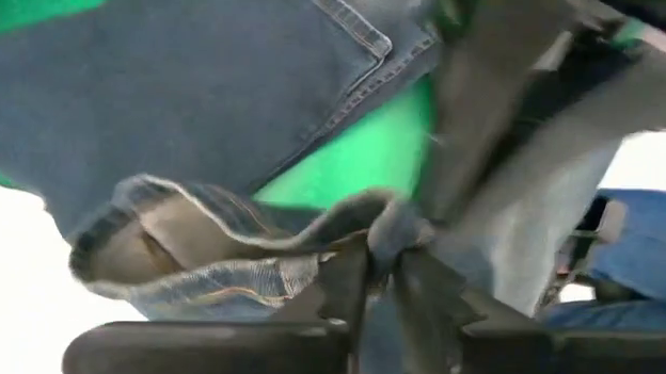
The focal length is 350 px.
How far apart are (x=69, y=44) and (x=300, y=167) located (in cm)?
21.7

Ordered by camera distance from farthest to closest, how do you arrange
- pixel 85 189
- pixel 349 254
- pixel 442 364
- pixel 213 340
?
pixel 85 189, pixel 349 254, pixel 442 364, pixel 213 340

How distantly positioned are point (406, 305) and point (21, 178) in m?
0.331

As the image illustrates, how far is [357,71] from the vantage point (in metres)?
0.313

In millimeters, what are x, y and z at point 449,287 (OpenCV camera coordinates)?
(24, 20, 69)

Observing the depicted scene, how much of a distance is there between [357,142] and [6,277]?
31.1cm

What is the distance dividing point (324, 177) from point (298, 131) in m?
0.052

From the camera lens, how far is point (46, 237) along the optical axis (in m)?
0.281

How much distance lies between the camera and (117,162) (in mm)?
292

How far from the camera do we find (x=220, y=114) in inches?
12.28

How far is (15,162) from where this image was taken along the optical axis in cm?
27.8

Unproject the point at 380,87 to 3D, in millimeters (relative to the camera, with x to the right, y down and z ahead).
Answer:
(43, -90, 313)

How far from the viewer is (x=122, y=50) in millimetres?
298

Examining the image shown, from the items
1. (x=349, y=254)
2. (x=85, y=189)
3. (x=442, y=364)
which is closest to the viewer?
(x=442, y=364)

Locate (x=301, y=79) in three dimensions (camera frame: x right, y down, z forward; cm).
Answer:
(-2.8, -9.8, 31.6)

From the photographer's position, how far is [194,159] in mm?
309

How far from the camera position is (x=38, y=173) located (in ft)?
0.920

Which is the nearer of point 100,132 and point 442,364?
point 442,364

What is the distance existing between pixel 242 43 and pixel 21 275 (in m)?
0.261

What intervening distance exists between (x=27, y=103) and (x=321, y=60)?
9.62 inches

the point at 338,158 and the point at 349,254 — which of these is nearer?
the point at 349,254

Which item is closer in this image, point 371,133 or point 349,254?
point 349,254

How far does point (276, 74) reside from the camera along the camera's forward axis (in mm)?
315
